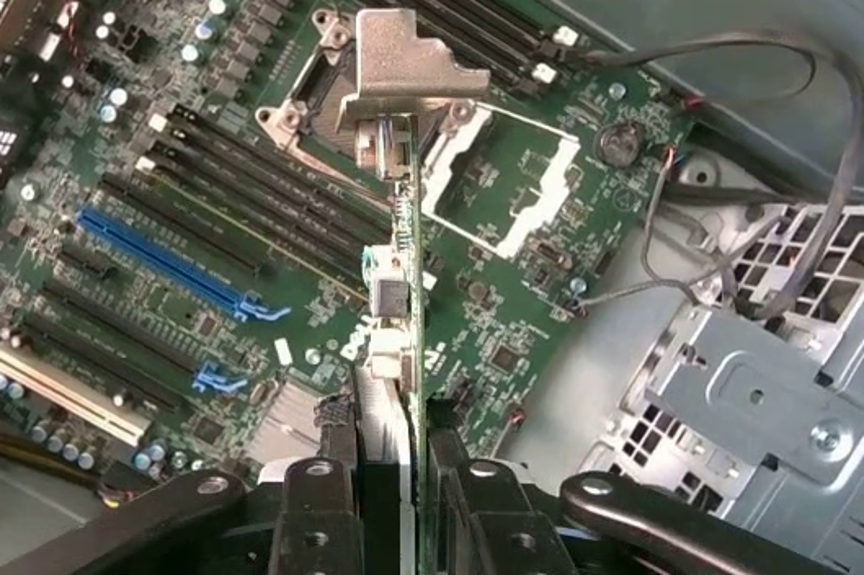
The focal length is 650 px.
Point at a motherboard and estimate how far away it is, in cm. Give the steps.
Pixel: (162, 312)
Edges: (39, 82), (557, 356)
Span in the image = √((557 - 39)² + (356 - 82)²) = 586 px
Real span ≈ 29.4 cm
Depth = focal length × real span / span in the image = 650 × 29.4 / 586 = 32.6 cm
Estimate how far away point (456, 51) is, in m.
0.32
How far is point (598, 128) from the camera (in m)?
0.33
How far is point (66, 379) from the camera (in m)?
0.32
